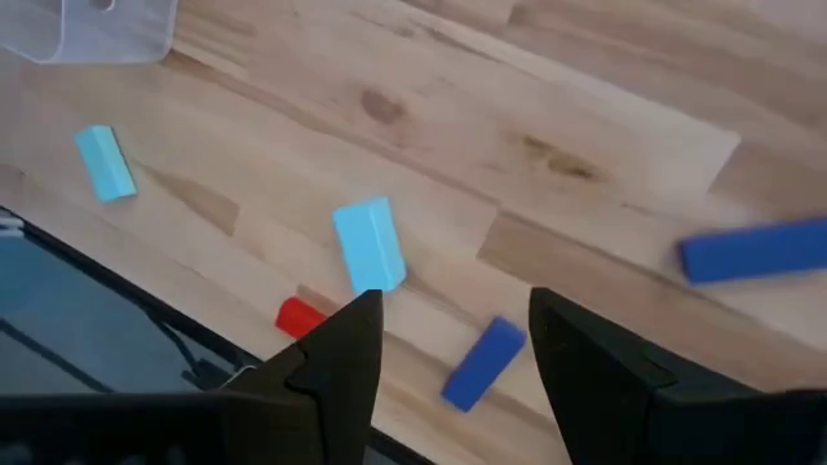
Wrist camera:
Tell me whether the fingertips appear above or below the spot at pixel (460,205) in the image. The fingertips appear below the spot at pixel (460,205) in the image.
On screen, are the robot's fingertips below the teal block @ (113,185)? Yes.
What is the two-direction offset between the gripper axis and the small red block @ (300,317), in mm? The alignment correction needed for the small red block @ (300,317) in gripper coordinates is 109 millimetres left and 126 millimetres down.
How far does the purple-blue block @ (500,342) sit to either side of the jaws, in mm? Taken left-right from the claw, the purple-blue block @ (500,342) is located 45 millimetres right.
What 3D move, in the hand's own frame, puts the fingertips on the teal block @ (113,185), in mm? In the end effector's own frame, reaching the teal block @ (113,185) takes a move of 283 millimetres left, 32 millimetres down and 259 millimetres forward.
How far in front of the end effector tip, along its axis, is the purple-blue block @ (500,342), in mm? To be level with the purple-blue block @ (500,342), the gripper must still advance 155 millimetres.
